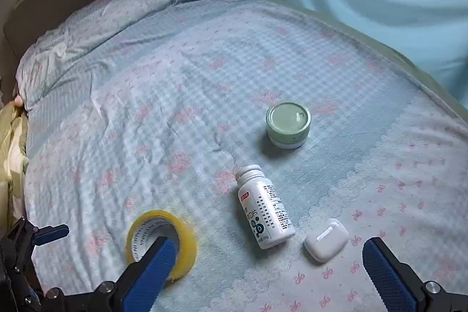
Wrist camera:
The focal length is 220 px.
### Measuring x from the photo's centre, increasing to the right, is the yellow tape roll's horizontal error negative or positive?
negative

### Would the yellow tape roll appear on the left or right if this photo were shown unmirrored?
left

